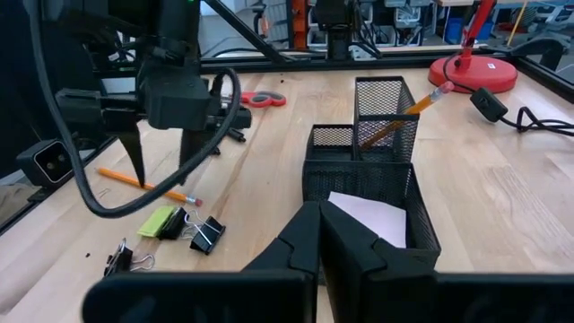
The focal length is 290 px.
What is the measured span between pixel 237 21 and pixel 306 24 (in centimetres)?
186.5

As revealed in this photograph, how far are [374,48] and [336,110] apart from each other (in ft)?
0.852

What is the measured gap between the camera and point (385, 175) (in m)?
0.282

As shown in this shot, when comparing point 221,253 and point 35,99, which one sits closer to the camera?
point 221,253

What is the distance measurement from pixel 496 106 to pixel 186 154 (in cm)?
43.5

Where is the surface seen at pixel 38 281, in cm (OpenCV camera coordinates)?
(-22.9, 10.9, 26.1)

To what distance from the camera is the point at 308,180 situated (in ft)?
0.979

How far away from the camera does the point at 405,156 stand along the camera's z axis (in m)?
0.283

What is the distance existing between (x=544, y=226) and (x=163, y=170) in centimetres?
43.2

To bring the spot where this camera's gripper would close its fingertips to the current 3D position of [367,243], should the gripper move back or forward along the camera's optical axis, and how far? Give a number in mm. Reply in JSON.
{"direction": "back", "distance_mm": 40}

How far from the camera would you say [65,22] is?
0.663ft

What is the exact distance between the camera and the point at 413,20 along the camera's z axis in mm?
1918

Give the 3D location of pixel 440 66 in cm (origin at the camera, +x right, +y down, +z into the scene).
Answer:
(30.2, -18.9, 56.8)

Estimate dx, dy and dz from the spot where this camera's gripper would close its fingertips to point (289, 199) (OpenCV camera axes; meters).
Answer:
(-0.009, 0.024, 0.218)

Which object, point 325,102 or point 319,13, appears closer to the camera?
point 325,102

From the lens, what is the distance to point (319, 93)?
573 mm

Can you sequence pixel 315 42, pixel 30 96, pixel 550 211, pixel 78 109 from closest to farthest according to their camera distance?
1. pixel 78 109
2. pixel 550 211
3. pixel 30 96
4. pixel 315 42

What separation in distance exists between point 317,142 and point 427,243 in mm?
209

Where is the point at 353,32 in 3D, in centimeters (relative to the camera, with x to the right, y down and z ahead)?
(14.9, -29.5, 65.5)

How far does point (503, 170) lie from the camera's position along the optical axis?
1.116 feet

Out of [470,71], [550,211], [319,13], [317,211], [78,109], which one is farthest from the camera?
[319,13]

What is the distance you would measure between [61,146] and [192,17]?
263 mm

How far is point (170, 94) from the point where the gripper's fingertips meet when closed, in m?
0.179

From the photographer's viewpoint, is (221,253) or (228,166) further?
(228,166)

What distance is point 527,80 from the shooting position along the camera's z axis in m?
0.550

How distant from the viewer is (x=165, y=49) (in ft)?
0.844

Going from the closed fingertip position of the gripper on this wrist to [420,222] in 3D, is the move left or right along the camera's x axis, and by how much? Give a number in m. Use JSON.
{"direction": "right", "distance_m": 0.099}
